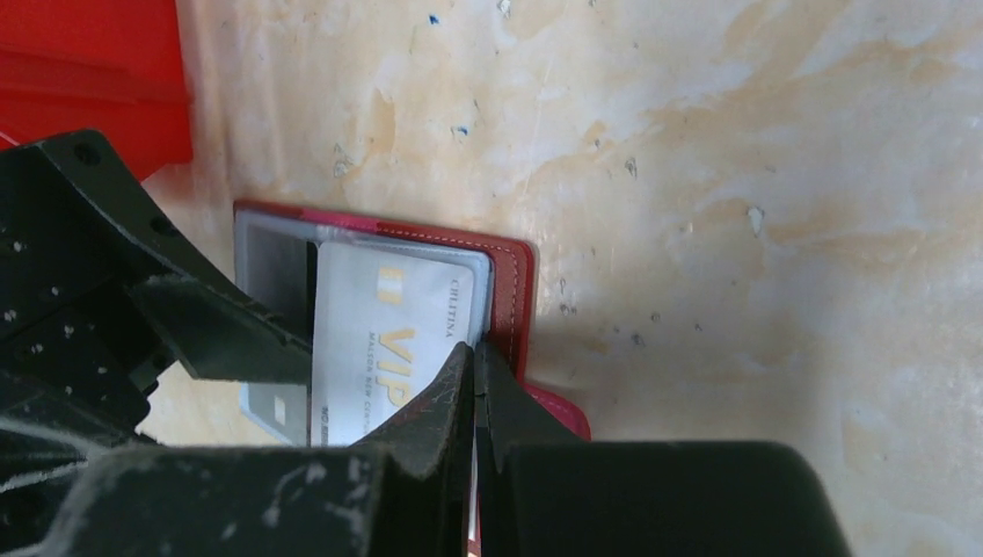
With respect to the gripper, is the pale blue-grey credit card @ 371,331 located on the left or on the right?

left

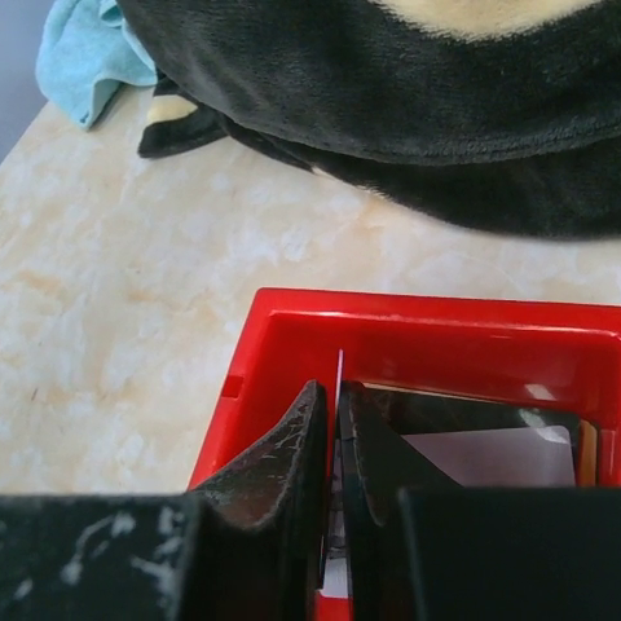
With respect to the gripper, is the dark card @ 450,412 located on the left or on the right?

right

